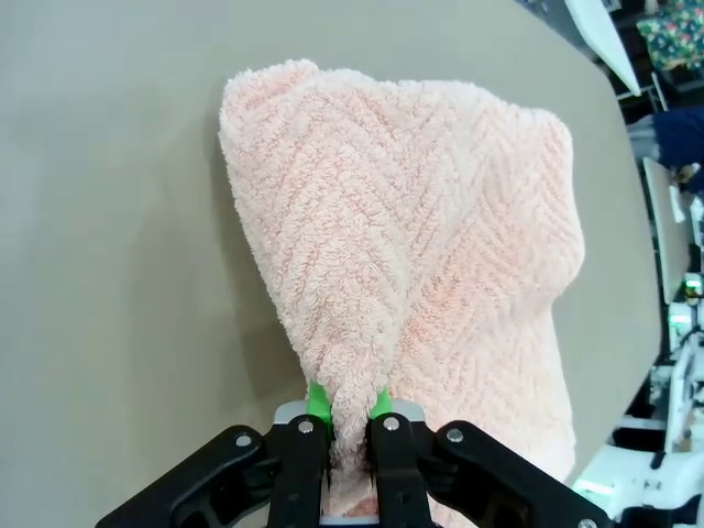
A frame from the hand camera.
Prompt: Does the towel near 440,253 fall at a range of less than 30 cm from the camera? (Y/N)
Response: Y

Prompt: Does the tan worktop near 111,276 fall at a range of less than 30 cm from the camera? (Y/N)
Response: Y

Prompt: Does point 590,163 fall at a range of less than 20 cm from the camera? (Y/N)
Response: N

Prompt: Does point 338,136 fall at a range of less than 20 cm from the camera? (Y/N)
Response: Y

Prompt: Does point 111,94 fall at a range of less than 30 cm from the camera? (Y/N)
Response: Y

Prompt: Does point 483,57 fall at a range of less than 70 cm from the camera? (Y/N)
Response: Y

